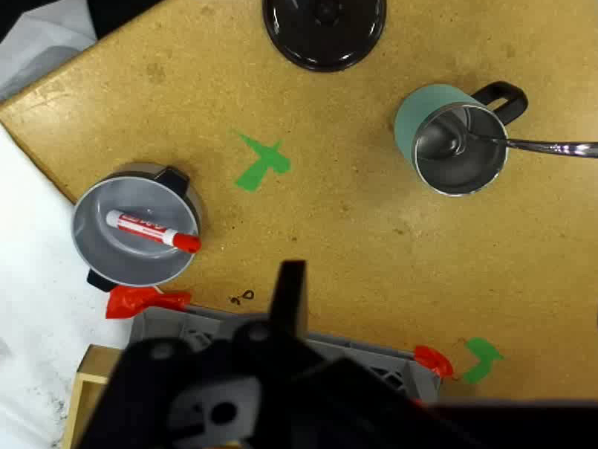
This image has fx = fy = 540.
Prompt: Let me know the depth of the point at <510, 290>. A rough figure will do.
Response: The point at <510, 290> lies at roughly 27in from the camera.

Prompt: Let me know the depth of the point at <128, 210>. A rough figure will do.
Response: The point at <128, 210> lies at roughly 24in from the camera.

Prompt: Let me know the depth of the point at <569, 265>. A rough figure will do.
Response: The point at <569, 265> lies at roughly 26in from the camera.

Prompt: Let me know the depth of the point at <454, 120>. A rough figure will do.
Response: The point at <454, 120> lies at roughly 21in from the camera.

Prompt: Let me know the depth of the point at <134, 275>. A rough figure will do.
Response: The point at <134, 275> lies at roughly 24in from the camera.

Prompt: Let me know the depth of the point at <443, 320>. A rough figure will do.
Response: The point at <443, 320> lies at roughly 27in from the camera.

